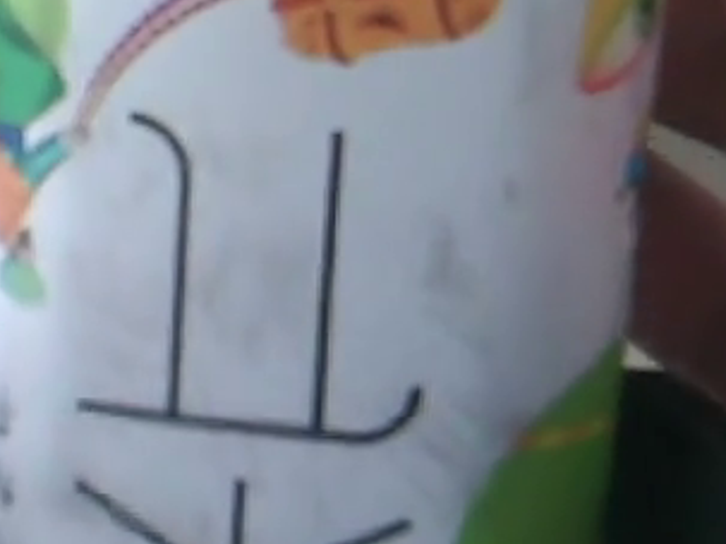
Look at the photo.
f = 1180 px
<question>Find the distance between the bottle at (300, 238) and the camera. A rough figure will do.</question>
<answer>roughly 0.08 m</answer>
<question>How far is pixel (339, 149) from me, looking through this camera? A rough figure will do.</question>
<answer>roughly 0.08 m</answer>
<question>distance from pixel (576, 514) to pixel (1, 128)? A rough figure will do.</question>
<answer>roughly 0.05 m</answer>
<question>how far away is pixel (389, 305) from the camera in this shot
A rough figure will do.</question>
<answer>roughly 0.09 m</answer>
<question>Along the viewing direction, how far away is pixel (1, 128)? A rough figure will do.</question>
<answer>roughly 0.09 m</answer>
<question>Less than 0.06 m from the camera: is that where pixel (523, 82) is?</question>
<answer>no</answer>
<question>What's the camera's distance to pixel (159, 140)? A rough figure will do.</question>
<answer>roughly 0.08 m</answer>
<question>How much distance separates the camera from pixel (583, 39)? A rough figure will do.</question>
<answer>roughly 0.09 m</answer>
